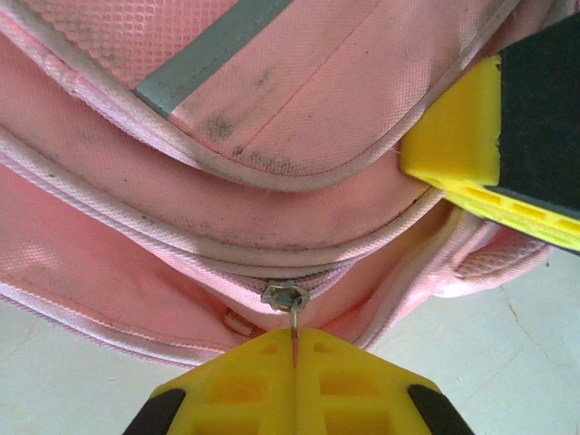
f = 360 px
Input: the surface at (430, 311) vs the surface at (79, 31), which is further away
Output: That's the surface at (430, 311).
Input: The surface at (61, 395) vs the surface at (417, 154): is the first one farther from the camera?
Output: Yes.
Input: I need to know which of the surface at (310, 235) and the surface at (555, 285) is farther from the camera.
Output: I think the surface at (555, 285).
